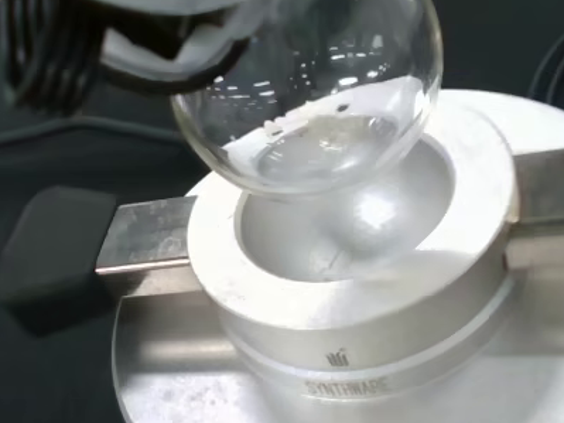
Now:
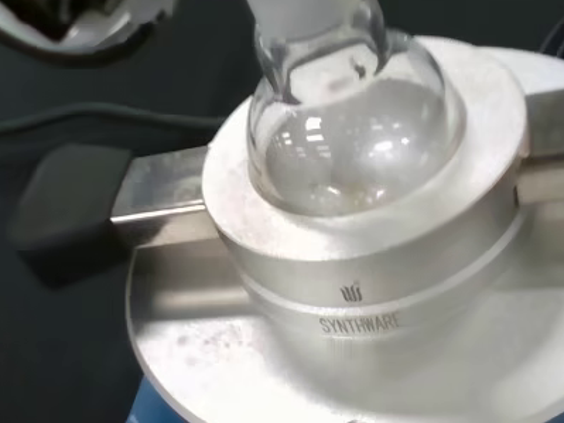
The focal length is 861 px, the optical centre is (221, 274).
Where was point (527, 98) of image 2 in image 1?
[516, 159]
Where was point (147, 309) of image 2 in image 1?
[133, 359]
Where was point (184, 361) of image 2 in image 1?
[169, 418]
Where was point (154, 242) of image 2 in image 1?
[140, 292]
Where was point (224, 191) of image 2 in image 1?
[209, 249]
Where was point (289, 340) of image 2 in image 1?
[275, 399]
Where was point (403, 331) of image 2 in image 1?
[391, 396]
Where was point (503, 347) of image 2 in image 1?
[492, 416]
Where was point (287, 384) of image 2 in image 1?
out of view
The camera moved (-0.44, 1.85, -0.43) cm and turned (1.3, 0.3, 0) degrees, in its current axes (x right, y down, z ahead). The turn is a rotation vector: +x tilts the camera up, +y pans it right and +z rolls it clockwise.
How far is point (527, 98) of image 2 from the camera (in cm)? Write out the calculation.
Match in image 1: (516, 159)
Lens distortion: small
With the camera's turn undone = (516, 159) rotated by (-1.3, -0.3, 0) degrees = (510, 179)
Parallax in y = 179 − 98 = 81 px
Pixels from centre = 179 − 274 = -95 px
Depth = (focal length × move down − pixels from centre × move ahead) ÷ parallax = (861 × 1.85 − (-95) × (-0.43)) ÷ 81 = (1592.85 − 40.85) ÷ 81 = 1552 ÷ 81 = 19.2 cm
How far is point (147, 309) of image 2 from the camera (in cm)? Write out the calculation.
Match in image 1: (133, 359)
Lens distortion: small
With the camera's turn undone = (133, 359) rotated by (-1.3, -0.3, 0) degrees = (128, 379)
Parallax in y = 379 − 309 = 70 px
Pixels from centre = 379 − 274 = 105 px
Depth = (focal length × move down − pixels from centre × move ahead) ÷ parallax = (861 × 1.85 − 105 × (-0.43)) ÷ 70 = (1592.85 − (-45.15)) ÷ 70 = 1638 ÷ 70 = 23.4 cm
